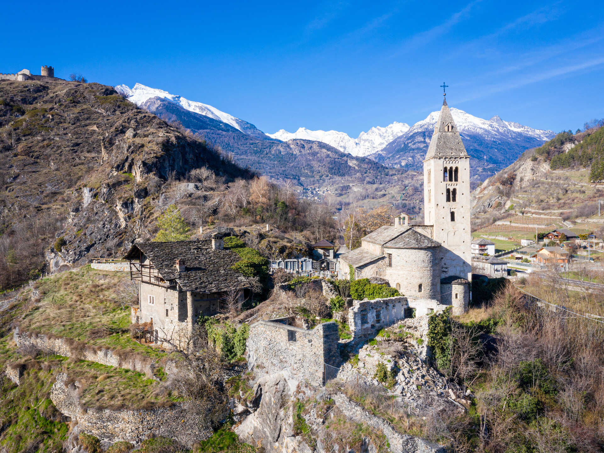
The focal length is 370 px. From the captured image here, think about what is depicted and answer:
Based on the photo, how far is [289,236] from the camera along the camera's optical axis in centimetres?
5325

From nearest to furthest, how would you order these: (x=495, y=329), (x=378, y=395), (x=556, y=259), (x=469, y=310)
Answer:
(x=378, y=395) → (x=495, y=329) → (x=469, y=310) → (x=556, y=259)

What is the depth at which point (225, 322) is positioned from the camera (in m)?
23.6

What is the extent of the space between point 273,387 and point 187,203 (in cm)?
5169

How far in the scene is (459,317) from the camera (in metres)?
32.4

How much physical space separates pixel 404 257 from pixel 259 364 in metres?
15.9

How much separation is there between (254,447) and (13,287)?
6172 centimetres

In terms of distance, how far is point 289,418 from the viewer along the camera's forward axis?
691 inches

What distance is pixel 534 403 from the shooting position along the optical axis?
63.3 ft

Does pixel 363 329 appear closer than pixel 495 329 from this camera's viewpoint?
Yes

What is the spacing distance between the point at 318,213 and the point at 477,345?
52.0 meters

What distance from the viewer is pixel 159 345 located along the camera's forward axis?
27.1m

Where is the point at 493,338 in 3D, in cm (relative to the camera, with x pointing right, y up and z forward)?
(1256, -737, 2417)

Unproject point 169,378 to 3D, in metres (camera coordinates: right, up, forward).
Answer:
(-7.83, -9.00, 21.75)

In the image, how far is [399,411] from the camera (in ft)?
51.5

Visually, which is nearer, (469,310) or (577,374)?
(577,374)

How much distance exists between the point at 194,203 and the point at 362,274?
42401 mm

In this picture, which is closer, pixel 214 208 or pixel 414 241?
pixel 414 241

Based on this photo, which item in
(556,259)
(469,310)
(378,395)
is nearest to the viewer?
(378,395)

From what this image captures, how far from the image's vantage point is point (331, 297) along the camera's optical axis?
88.8ft

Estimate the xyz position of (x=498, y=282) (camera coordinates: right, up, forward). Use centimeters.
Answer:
(2049, -581, 3828)

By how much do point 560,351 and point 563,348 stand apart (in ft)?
3.59

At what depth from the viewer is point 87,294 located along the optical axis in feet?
129
